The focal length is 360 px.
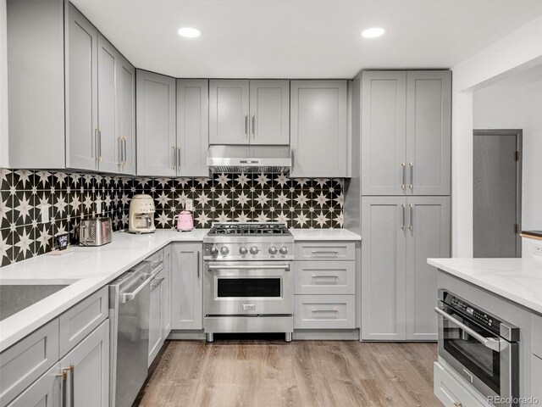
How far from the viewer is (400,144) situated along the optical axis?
3.06 metres

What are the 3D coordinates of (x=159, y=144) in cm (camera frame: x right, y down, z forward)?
(-101, -53, 325)

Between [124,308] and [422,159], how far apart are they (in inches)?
100

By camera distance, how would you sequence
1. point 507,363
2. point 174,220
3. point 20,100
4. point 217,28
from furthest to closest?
1. point 174,220
2. point 217,28
3. point 20,100
4. point 507,363

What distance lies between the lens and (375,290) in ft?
10.1

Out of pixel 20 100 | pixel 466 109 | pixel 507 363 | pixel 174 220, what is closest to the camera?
pixel 507 363

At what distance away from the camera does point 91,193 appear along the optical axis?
2.98 metres

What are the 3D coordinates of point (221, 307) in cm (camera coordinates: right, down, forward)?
(-42, 88, 304)

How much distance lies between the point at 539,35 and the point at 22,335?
2.93 metres

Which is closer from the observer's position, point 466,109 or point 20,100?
point 20,100

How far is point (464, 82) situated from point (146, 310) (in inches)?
116

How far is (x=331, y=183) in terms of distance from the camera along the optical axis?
3.70 metres

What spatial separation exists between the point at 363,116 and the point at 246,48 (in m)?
1.14

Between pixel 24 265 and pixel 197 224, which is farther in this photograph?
pixel 197 224

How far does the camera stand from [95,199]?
9.95 feet

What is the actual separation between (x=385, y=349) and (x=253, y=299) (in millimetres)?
1162

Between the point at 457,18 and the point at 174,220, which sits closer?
the point at 457,18

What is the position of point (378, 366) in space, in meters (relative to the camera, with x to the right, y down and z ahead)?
(0.80, 1.21, 2.67)

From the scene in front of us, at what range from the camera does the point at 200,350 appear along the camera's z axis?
9.56 ft

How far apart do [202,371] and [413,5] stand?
2.70 meters

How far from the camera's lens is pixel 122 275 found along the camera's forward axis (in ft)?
6.28

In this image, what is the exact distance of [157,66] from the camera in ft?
9.89

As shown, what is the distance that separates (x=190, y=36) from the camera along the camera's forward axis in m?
2.40
